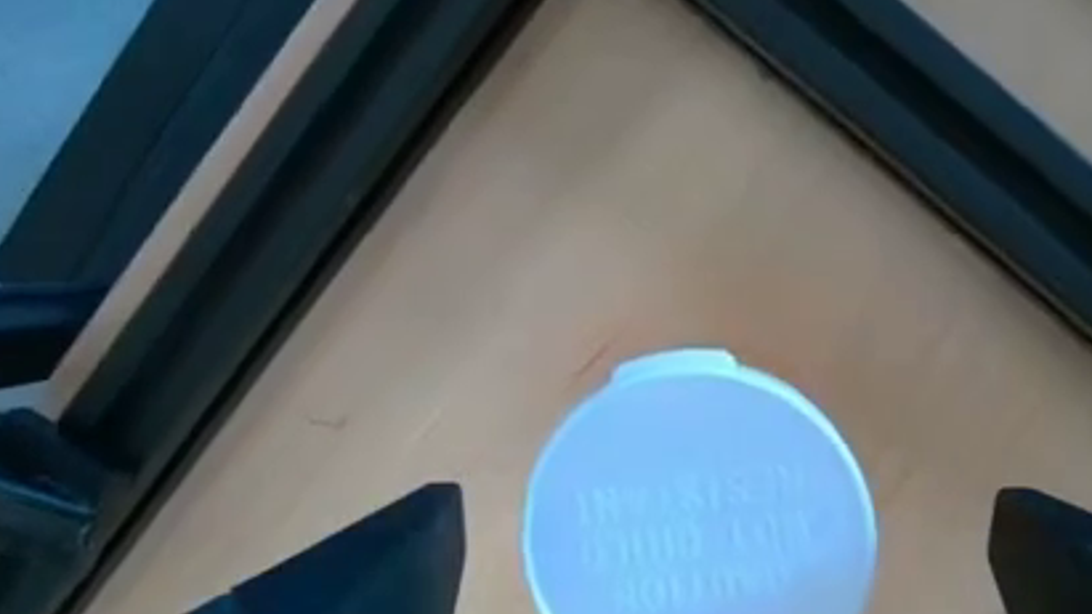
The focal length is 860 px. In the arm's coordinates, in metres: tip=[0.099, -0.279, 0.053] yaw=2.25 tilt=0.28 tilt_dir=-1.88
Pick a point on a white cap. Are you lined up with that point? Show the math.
White cap: pixel (700, 506)
Going straight down, the gripper lands at: (739, 514)
Error right in the image ~ -0.005 m
Error up in the image ~ 0.002 m
Image right, in the arm's axes = (cos(yaw), sin(yaw)) = (cos(2.25), sin(2.25)) = (-0.628, 0.778)
Image up, in the arm's axes = (-sin(yaw), cos(yaw)) = (-0.778, -0.628)
Move = error right * image right + error up * image up = -0.005 * (-0.628, 0.778) + 0.002 * (-0.778, -0.628) = (0.002, -0.005) m
Target = tip + move = (0.099, -0.279) + (0.002, -0.005) = (0.101, -0.284) m
Distance to move = sqrt(0.002**2 + (-0.005)**2) = 0.005 m
Lined up (within 0.02 m)? 0.005 < 0.02, so yes
